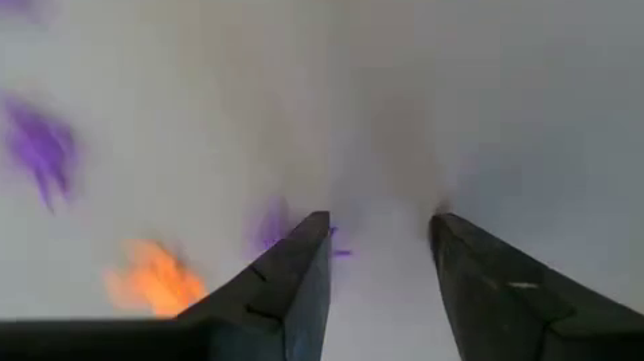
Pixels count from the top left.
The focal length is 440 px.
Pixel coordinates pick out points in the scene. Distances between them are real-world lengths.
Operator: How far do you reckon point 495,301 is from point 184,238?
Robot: 0.091 m
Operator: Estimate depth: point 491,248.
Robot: 0.082 m
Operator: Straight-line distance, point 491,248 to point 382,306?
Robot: 0.051 m
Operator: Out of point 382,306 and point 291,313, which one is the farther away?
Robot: point 382,306
